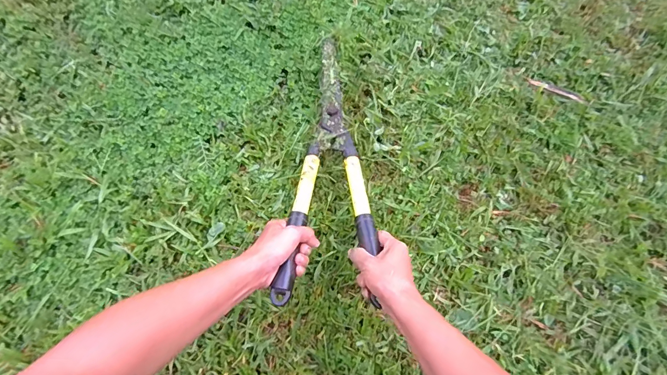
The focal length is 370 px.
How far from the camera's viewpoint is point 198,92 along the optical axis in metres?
0.713

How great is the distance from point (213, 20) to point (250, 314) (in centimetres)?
59.9

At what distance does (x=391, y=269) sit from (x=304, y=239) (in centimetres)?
12.7

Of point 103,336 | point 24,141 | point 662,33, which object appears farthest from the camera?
point 662,33

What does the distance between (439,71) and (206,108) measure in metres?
0.472

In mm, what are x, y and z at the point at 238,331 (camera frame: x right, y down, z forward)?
(-146, 220, 563)

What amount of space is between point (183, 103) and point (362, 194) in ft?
1.267

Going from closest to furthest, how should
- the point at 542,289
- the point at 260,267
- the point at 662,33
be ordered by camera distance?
1. the point at 260,267
2. the point at 542,289
3. the point at 662,33

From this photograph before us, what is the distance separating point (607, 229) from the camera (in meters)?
0.673

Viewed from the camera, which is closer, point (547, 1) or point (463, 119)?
point (463, 119)

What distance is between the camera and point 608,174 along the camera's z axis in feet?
2.343

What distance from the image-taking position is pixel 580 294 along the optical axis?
0.613 m

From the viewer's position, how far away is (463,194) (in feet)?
2.254

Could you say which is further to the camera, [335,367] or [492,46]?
[492,46]

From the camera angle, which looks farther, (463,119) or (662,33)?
(662,33)

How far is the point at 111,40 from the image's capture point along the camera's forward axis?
2.487 ft

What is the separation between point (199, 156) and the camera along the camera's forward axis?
0.664 m

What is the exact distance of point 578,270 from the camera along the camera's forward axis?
63.3 centimetres

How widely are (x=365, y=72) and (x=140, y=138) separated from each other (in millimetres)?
446

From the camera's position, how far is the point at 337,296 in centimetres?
59.2

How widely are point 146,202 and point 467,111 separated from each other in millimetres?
617

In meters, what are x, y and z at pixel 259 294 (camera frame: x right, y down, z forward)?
(-0.118, 0.170, 0.583)

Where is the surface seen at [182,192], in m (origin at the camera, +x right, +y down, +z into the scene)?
(-0.257, 0.008, 0.630)
